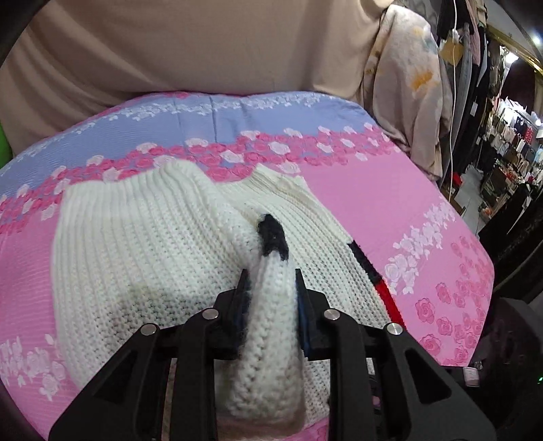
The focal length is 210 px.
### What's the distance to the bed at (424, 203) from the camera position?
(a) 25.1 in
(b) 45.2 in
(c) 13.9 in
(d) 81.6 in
c

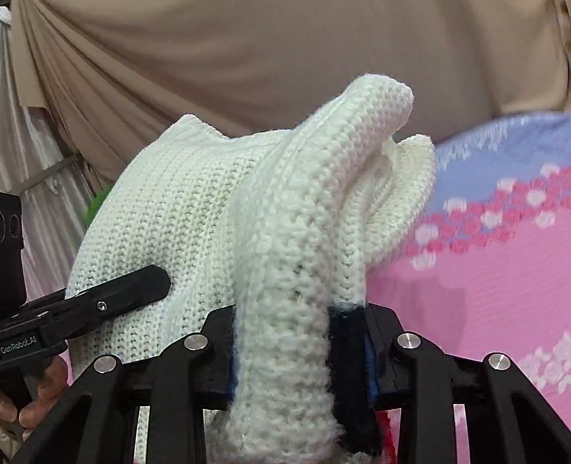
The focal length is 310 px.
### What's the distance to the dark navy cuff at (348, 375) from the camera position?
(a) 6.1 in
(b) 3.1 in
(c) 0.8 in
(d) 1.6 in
b

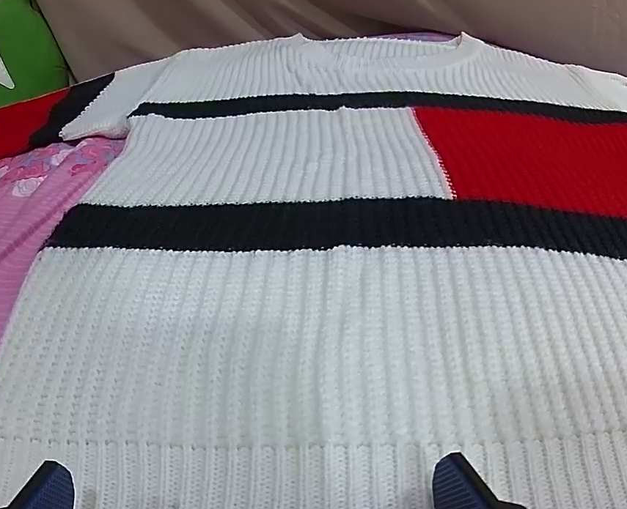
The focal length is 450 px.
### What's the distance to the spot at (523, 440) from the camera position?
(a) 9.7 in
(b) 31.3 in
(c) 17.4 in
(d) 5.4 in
d

